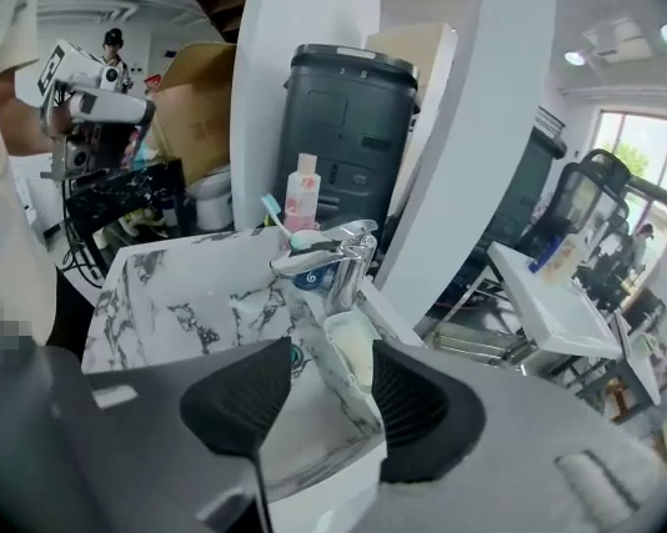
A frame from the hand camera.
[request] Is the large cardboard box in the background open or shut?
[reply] It is open.
[request] What's the depth to the point @ [332, 332]? Use a full sentence.
[reply] Seen from the camera, the point @ [332, 332] lies at a depth of 27.3 cm.
[request] Looking at this photo, what's the depth of the faucet @ [346, 277]? Tell me briefly.
[reply] From the lens, the faucet @ [346, 277] is about 26.4 cm away.
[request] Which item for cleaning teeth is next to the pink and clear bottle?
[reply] Toothbrush
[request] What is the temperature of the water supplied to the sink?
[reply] The photo cannot show that.
[request] I want to know how far the point at [499, 222] is from the camera. Use a full sentence.
[reply] The camera is separated from the point at [499, 222] by 68.5 cm.
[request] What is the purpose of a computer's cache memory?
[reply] Cache memory stores frequently used data so that the processor can access it more quickly.
[request] Determine whether the point at [426, 95] or the point at [214, 290] is closer to the camera. Use a full sentence.
[reply] Of the point at [426, 95] and the point at [214, 290], the camera is closer to the point at [214, 290].
